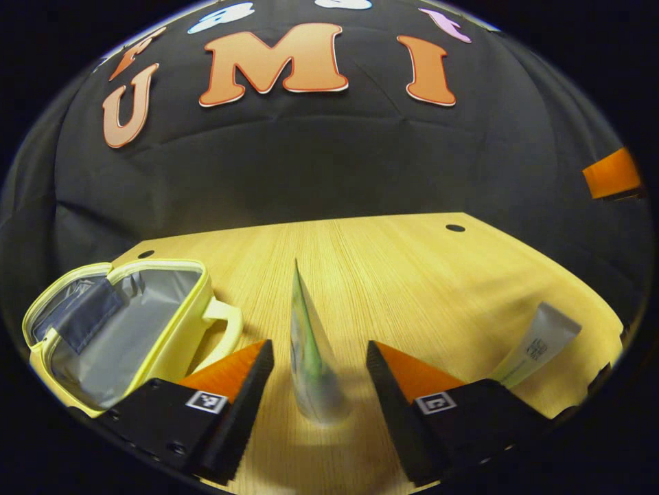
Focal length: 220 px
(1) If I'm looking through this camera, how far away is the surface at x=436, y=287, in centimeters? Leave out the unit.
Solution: 28.2
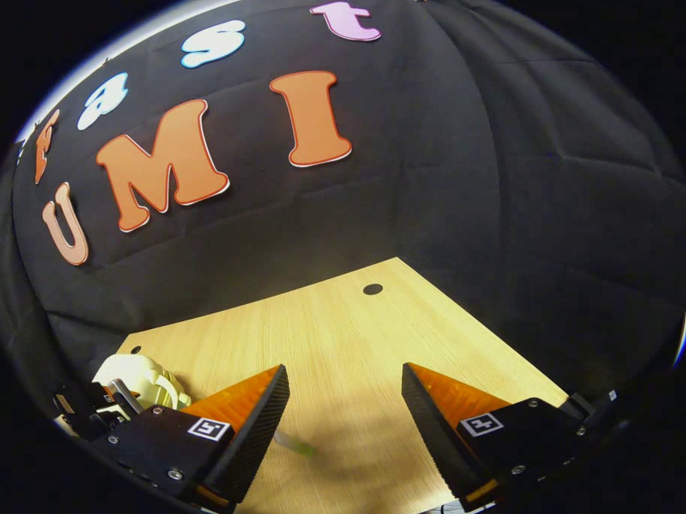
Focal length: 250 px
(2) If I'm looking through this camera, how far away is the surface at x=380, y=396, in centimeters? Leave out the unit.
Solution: 32.6
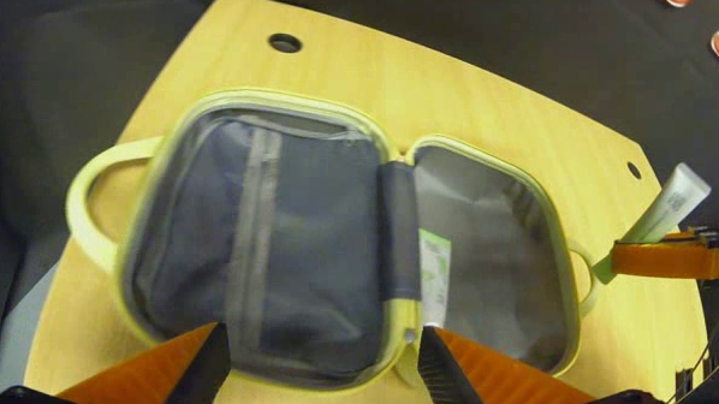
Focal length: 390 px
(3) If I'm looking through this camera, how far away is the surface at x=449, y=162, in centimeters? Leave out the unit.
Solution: 48.5
